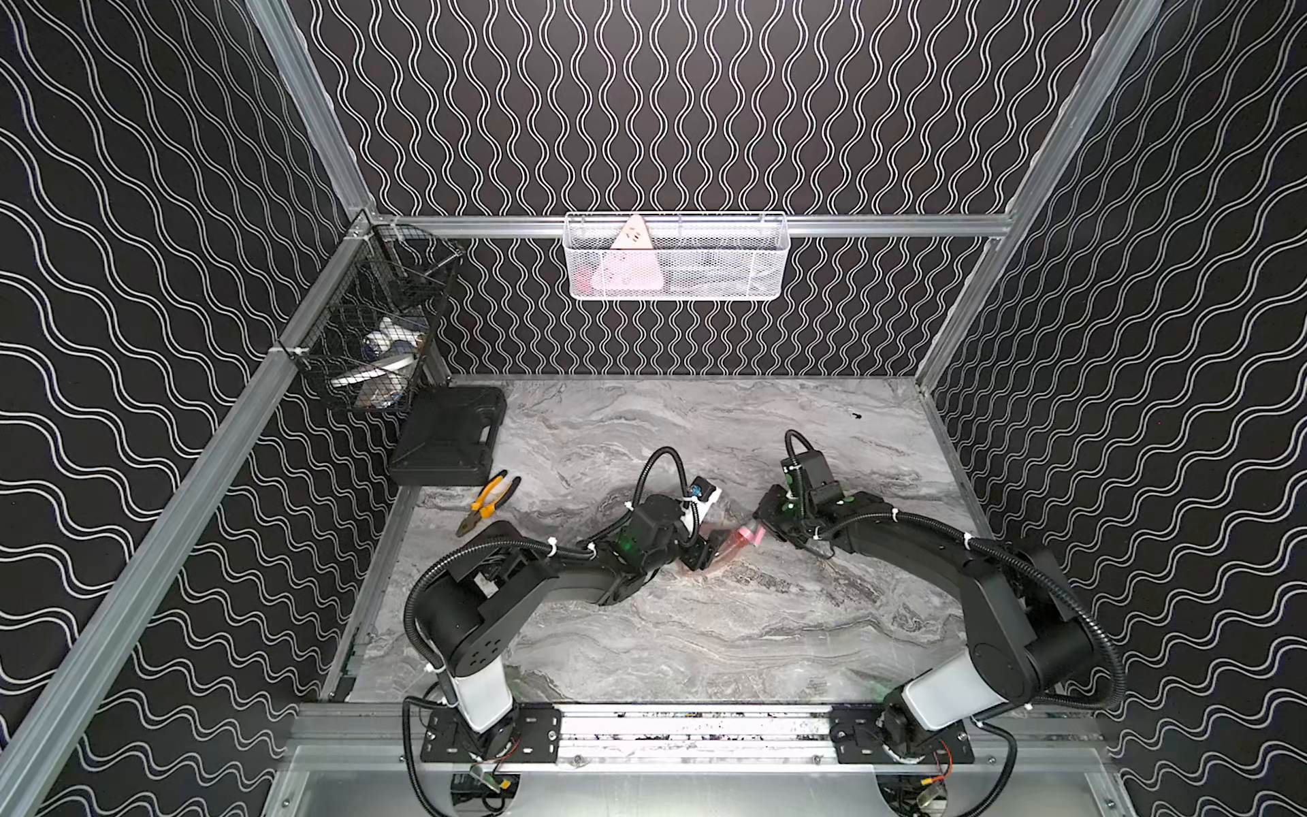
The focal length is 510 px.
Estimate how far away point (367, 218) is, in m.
0.92
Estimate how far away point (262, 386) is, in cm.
67.3
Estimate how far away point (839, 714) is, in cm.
77.0
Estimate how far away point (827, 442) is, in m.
1.11
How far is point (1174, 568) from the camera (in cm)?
64.4
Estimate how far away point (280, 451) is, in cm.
73.9
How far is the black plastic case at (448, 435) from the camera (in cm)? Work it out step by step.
Endpoints: (399, 435), (496, 435)
Actual size ≈ 19.4 cm
Size in the image = 496 - 399 = 97 px
Distance from the camera = focal length × actual size / size in the image = 510 × 19.4 / 97 = 102.0 cm
